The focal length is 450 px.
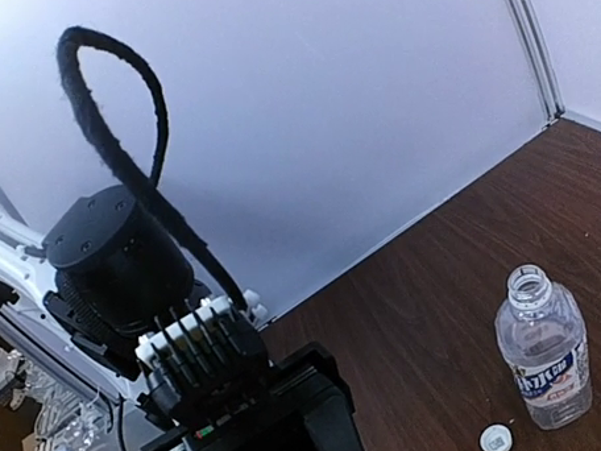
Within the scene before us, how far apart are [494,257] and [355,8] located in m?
0.396

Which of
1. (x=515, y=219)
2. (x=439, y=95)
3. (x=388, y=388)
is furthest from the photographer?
(x=439, y=95)

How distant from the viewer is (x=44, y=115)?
0.532m

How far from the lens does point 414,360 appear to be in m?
0.500

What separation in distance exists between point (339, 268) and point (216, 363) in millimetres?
628

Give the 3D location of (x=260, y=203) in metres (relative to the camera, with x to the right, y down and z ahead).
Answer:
(-0.060, -0.033, 0.670)

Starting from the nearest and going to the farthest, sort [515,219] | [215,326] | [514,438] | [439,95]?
[215,326] → [514,438] → [515,219] → [439,95]

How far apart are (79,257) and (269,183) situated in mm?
478

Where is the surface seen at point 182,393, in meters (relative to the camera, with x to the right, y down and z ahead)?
(-0.038, 0.053, 0.132)

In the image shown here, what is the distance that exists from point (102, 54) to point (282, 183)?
32.2 cm

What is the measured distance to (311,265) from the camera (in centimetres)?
73.8

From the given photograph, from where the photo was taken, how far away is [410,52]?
24.96 inches

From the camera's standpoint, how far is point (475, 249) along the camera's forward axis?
0.574m

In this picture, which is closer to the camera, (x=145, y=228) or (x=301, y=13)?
(x=145, y=228)

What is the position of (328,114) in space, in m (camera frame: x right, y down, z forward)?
(0.040, -0.163, 0.643)

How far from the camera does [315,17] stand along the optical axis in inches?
22.85

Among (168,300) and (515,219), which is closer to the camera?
(168,300)

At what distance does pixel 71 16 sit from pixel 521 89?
726 mm

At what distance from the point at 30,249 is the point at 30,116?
309mm

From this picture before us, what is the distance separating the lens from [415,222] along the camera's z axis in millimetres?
689

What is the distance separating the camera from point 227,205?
65.8cm

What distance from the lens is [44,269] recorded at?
11.69 inches

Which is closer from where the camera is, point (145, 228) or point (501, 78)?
point (145, 228)
